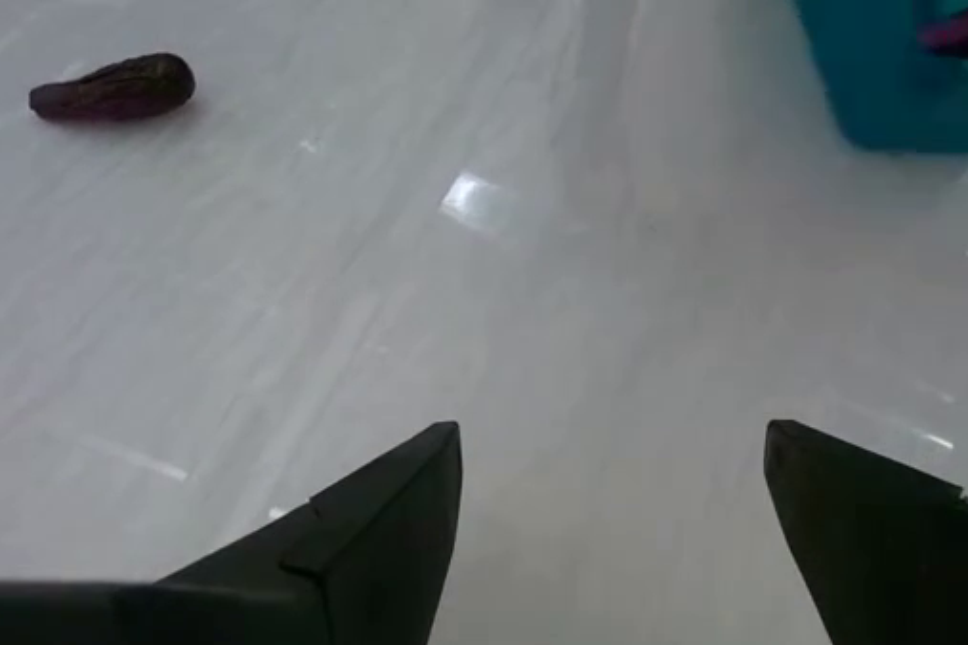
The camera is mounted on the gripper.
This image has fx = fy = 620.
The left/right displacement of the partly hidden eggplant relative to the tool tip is 17.5 centimetres left.
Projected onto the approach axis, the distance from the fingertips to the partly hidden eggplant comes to 16.3 centimetres.
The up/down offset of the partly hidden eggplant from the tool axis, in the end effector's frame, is 7.0 centimetres up.
